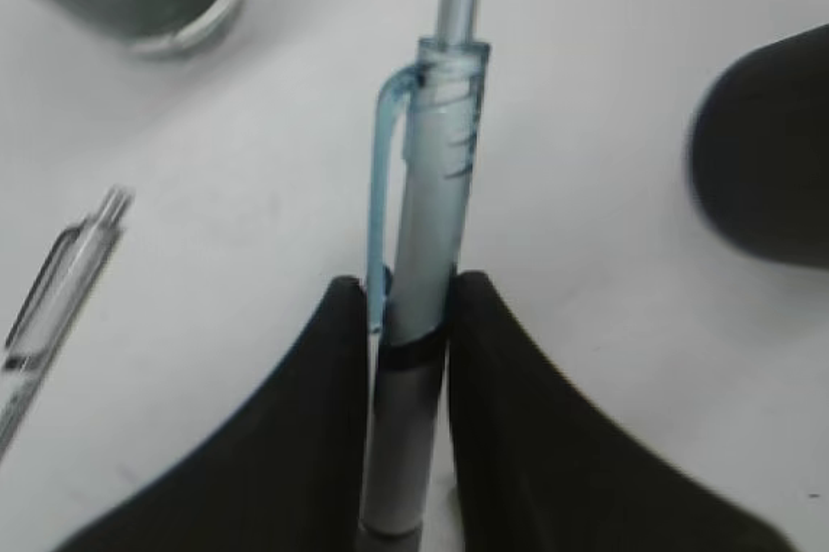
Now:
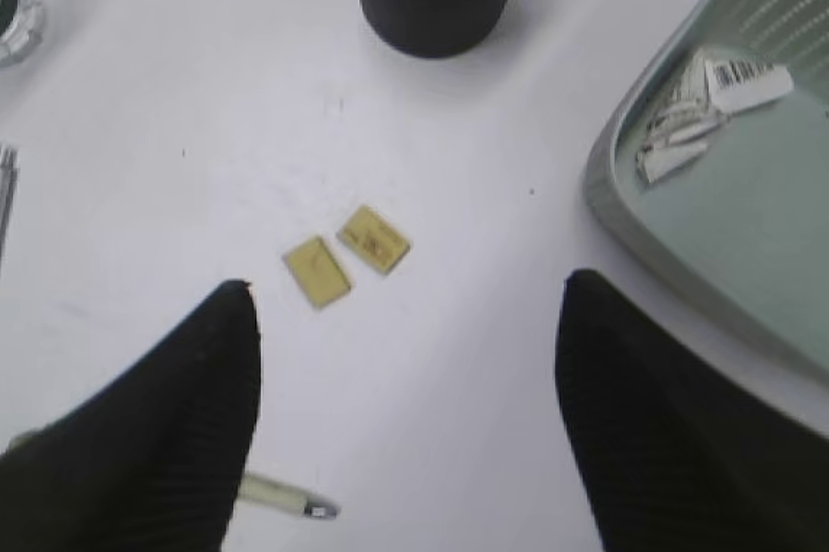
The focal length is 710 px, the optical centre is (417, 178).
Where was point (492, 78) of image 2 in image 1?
[779, 317]
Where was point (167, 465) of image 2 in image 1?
on the gripper
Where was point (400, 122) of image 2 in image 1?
[641, 341]
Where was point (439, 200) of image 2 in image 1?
hidden
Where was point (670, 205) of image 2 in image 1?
out of view
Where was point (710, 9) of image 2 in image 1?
out of view
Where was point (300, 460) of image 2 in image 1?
out of view
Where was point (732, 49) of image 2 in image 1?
out of view
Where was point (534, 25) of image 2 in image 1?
out of view
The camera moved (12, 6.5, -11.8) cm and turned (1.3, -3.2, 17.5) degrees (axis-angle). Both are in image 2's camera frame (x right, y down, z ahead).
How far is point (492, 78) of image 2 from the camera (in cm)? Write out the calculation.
Same point in image 1: (779, 317)
Lens distortion: small
Without the rotation = (779, 317) rotated by (-1.3, 3.2, -17.5) degrees = (860, 213)
Disparity in x = 860 − 492 = 368 px
Pixels from centre = 860 − 417 = 443 px
Depth = (focal length × move right − pixels from centre × move ahead) ÷ disparity = (710 × 12 − 443 × (-11.8)) ÷ 368 = (8520 − (-5227.4)) ÷ 368 = 13747.4 ÷ 368 = 37.4 cm
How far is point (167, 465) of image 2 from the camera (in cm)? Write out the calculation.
Same point in image 1: it moves with the camera, so can't triangulate
Depth ≈ 7.9 cm
